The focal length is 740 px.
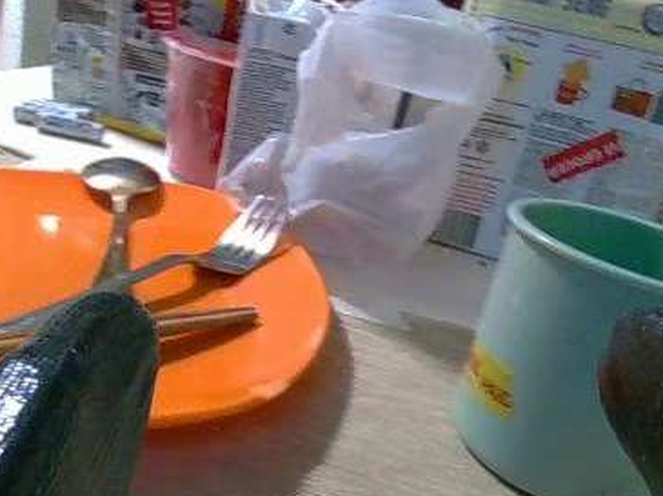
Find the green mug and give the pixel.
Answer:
(589,362)

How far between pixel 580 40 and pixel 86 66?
1.183 ft

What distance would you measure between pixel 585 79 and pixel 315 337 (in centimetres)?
23.1

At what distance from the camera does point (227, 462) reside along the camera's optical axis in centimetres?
21.3

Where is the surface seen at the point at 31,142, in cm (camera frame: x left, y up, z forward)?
(19.7, 6.9, 48.4)

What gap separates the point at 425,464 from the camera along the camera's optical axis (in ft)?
0.77

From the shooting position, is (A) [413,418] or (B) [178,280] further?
(B) [178,280]

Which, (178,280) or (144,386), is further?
(178,280)

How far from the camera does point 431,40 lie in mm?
336

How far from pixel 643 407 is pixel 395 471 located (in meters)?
0.15

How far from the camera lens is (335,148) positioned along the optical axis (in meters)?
0.34

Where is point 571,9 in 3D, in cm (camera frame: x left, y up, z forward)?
(-12.6, 12.5, 39.1)

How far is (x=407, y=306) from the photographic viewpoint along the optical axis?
1.162 feet

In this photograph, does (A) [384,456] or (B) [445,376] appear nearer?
(A) [384,456]

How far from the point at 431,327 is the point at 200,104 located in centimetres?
20.5

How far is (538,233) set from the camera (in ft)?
0.72

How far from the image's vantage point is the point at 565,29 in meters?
0.40

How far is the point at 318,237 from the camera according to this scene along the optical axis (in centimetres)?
36.3
